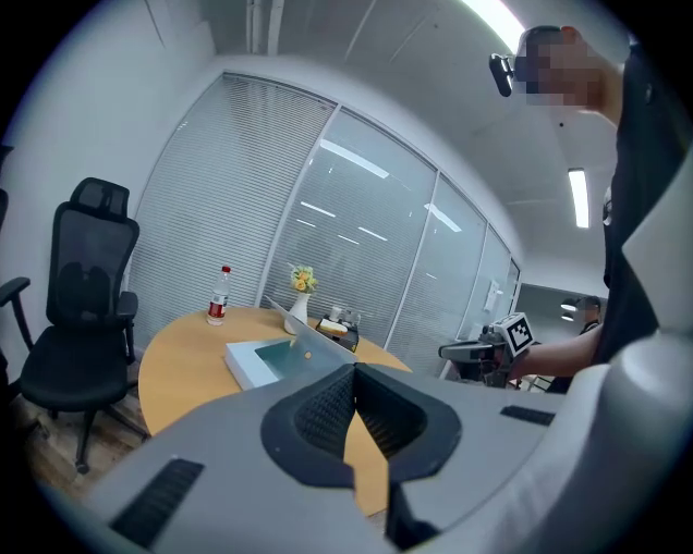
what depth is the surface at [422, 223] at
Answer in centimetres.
134.8 centimeters
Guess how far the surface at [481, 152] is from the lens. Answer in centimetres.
154.2 centimeters
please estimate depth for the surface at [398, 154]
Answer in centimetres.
119.8 centimeters
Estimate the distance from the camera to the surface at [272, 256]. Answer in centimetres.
99.3 centimeters
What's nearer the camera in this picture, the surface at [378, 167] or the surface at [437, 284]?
the surface at [378, 167]
